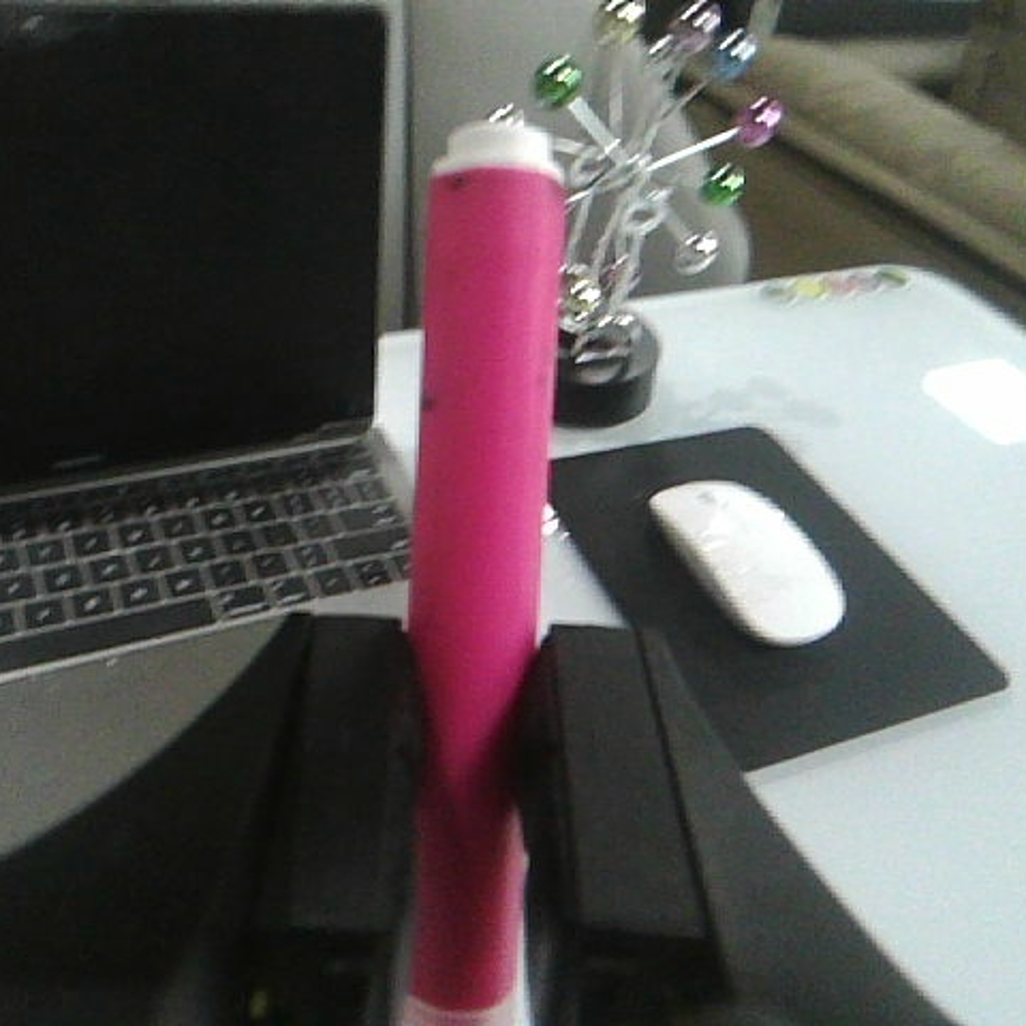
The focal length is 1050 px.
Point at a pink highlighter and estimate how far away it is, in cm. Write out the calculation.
Pixel: (499, 219)
Edges: (413, 571), (539, 579)
Apparent size = sqrt((539 - 413)^2 + (579 - 571)^2) = 126 px
Actual size ≈ 1.3 cm
Distance from the camera = focal length * actual size / apparent size = 1050 * 1.3 / 126 = 10.8 cm
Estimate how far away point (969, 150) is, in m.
1.256
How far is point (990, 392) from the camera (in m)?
0.708
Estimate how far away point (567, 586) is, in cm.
50.8
